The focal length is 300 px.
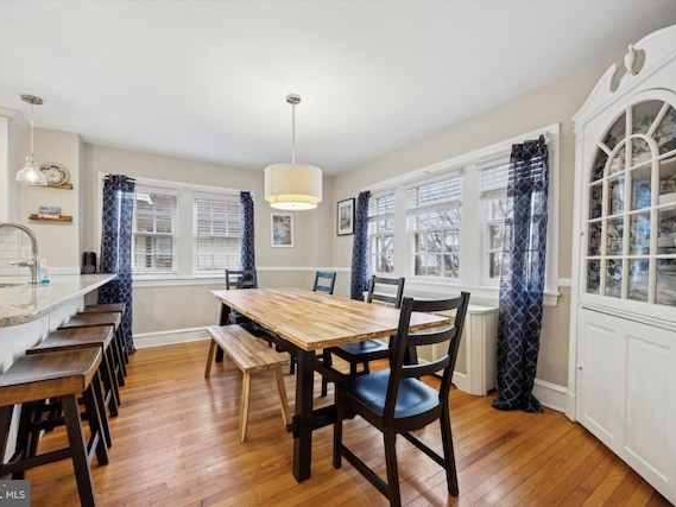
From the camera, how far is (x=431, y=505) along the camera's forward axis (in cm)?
142

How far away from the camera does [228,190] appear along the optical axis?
14.3 feet

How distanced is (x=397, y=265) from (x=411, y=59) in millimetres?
2296

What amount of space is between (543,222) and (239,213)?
3.77m

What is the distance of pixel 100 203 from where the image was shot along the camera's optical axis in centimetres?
347

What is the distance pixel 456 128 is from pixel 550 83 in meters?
0.83

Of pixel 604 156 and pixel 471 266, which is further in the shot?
pixel 471 266

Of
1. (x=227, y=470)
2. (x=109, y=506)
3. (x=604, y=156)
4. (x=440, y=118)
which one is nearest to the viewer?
(x=109, y=506)

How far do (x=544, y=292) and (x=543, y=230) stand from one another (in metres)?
0.48

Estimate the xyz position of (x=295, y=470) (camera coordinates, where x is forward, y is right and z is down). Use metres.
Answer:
(1.58, -0.23, 1.15)

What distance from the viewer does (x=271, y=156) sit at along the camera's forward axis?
4.00 metres

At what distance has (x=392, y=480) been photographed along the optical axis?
129 cm

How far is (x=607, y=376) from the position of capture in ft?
6.17

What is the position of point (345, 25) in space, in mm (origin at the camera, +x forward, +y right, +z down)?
(1760, 38, -1340)

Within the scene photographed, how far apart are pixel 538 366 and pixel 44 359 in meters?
3.20

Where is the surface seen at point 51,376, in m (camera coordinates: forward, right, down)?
(1.14, -1.13, 0.49)

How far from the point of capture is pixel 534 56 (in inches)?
81.8

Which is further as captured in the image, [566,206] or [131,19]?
[566,206]

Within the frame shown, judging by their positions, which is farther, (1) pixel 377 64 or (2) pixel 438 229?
(2) pixel 438 229

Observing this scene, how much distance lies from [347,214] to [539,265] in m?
2.82

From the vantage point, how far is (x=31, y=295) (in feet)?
4.87

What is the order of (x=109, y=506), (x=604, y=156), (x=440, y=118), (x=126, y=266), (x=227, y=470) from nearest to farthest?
(x=109, y=506) < (x=227, y=470) < (x=604, y=156) < (x=440, y=118) < (x=126, y=266)

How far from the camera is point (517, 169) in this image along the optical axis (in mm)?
2489
